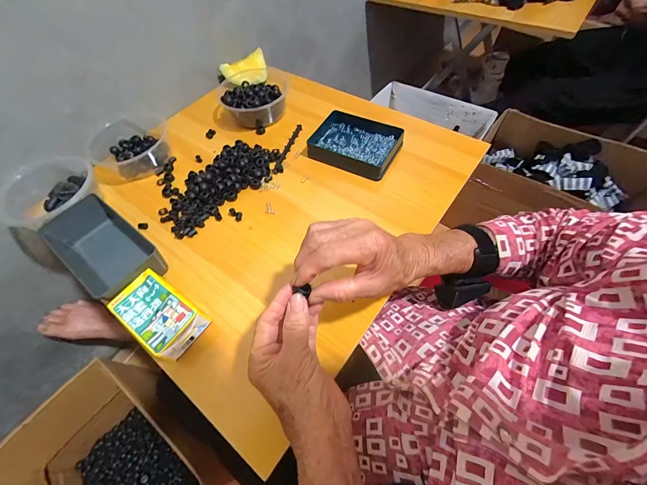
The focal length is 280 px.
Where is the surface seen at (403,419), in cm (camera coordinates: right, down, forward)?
(7.6, 16.8, 27.0)

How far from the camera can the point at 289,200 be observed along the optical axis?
47.4cm

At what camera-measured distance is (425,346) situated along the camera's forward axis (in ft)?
1.011

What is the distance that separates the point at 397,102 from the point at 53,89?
992 millimetres

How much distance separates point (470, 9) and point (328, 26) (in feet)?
1.391

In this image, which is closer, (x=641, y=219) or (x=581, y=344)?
(x=581, y=344)

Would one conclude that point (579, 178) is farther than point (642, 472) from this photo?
Yes

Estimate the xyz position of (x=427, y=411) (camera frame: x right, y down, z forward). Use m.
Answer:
(0.092, 0.151, 0.252)

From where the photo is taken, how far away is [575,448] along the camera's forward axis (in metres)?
0.176

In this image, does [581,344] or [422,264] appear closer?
[581,344]

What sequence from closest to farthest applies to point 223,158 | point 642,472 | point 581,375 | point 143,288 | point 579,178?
1. point 642,472
2. point 581,375
3. point 143,288
4. point 223,158
5. point 579,178

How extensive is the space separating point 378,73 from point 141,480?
1913mm

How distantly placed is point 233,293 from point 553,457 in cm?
35.1

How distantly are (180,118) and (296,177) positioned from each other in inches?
13.43

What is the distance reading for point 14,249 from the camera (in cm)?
53.0

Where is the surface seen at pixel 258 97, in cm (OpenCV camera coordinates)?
(-12.6, -27.9, 54.5)

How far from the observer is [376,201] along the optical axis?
458 millimetres

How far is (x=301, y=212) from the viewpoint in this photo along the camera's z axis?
1.513 ft

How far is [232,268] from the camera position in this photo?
41.6 centimetres

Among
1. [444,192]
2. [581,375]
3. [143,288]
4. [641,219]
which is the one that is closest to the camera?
[581,375]

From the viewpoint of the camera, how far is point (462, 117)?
98.1 cm

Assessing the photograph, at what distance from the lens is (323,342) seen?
0.350 m

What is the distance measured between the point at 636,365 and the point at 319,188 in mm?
403
